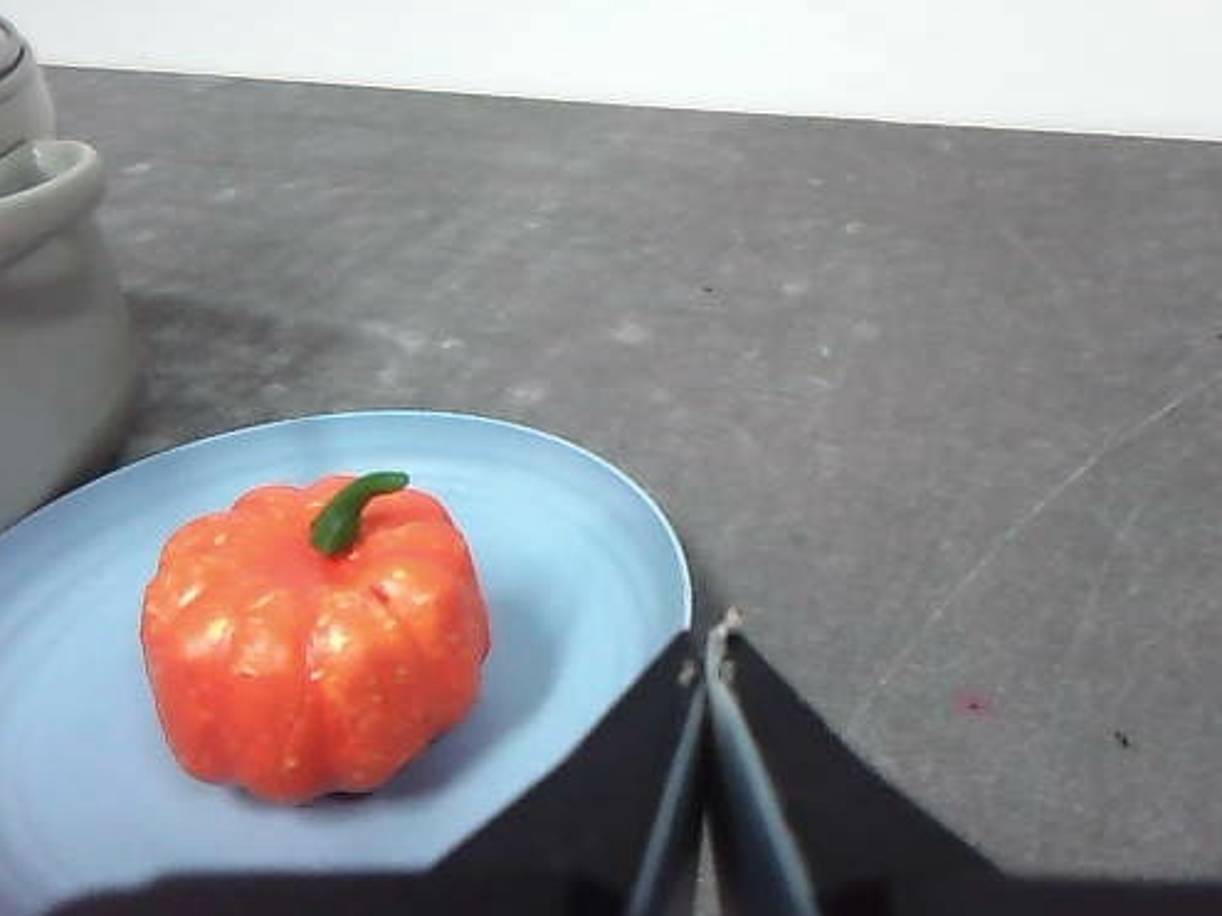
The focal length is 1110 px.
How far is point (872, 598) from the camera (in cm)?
33.1
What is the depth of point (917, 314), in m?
0.491
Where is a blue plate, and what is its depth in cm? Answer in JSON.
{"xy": [50, 793], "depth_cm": 26.6}
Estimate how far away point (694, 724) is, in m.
0.106
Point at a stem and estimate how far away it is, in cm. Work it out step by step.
Position in the image: (334, 527)
Opposite edges: (317, 549), (387, 472)
Apparent span = √((387 - 317)² + (549 - 472)²) = 104 px
Actual span ≈ 2.3 cm
Depth = focal length × actual span / apparent span = 1110 × 2.3 / 104 = 24.5 cm
